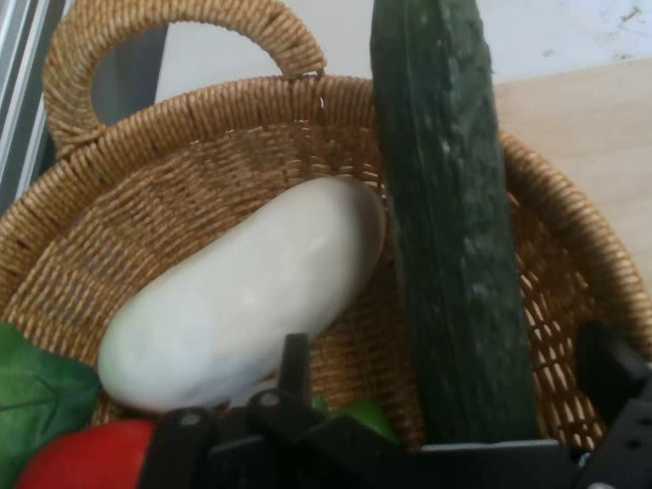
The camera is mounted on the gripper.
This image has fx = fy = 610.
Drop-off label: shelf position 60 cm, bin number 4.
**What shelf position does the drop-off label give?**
The label gives a shelf position of 60 cm.

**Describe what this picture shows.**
A black gripper is over a woven basket holding a long green item, a smooth white oblong item, something red and some green leafy material.

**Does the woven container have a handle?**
Yes, a looped woven handle is visible at its upper left.

**Depth reading at the long dark green cucumber at [452, 235] in meters?**
Roughly 0.188 m.

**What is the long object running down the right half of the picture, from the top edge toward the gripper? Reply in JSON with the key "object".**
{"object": "cucumber"}

